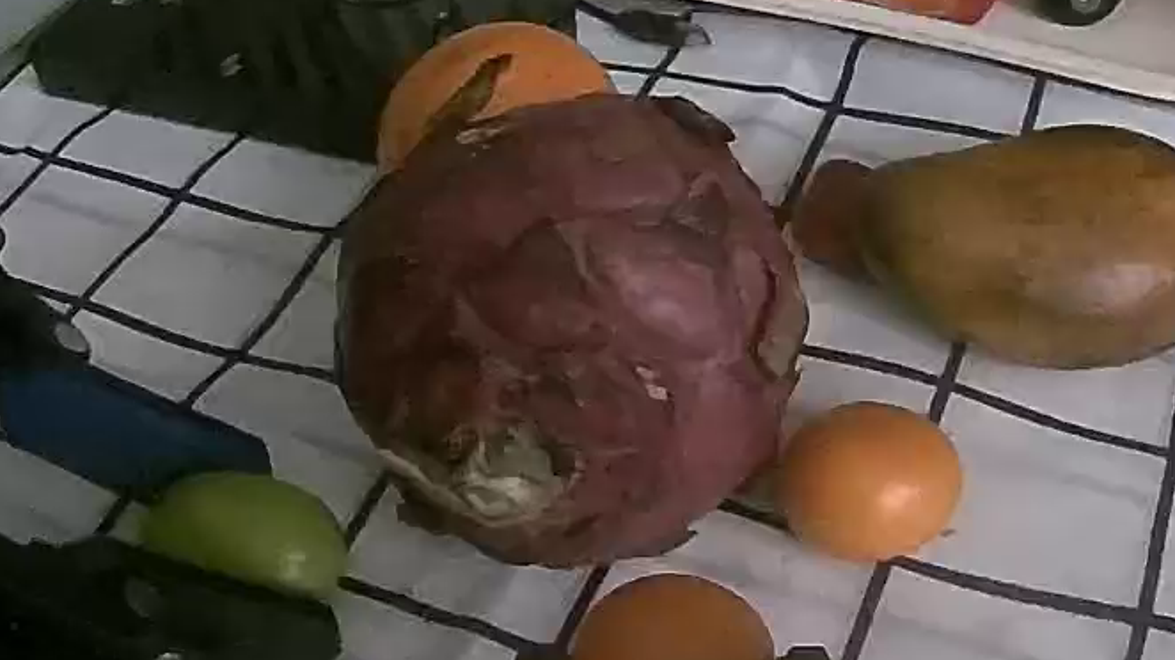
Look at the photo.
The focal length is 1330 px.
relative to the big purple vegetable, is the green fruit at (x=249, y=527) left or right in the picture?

Left

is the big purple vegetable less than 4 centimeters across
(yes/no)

No

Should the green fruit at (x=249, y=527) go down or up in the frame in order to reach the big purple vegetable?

Up

